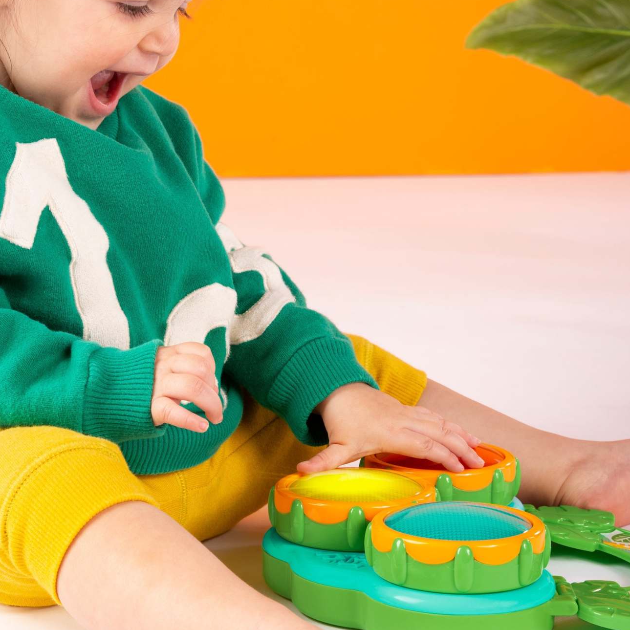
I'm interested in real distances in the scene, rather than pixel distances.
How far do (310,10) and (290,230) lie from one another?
146cm

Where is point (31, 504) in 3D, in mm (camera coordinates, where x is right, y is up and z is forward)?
(-149, -99, 633)

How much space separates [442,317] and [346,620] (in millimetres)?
941

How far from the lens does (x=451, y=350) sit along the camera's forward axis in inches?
55.4

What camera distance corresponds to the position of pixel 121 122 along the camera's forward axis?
34.4 inches

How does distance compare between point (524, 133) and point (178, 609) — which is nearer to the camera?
point (178, 609)

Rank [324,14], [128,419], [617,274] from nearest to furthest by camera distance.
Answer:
[128,419]
[617,274]
[324,14]

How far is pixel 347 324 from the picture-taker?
1.53 m

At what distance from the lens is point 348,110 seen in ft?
12.1

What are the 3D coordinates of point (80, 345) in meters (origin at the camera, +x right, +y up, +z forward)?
(-0.14, -0.02, 0.71)

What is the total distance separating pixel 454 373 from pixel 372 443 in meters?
0.48

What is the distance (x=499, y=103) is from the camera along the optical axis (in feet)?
12.1

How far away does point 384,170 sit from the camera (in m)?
3.72

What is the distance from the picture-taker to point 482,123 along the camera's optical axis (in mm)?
3708

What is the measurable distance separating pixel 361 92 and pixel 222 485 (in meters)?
2.94

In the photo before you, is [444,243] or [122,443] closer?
[122,443]

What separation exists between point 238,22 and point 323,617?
3.06m

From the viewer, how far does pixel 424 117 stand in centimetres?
371

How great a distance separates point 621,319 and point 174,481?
97cm

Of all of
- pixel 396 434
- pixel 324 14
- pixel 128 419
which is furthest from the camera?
pixel 324 14

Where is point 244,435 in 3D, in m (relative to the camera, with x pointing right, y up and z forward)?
(-0.05, -0.09, 0.90)

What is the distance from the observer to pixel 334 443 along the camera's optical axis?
844 millimetres

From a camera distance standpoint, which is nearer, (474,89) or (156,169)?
(156,169)
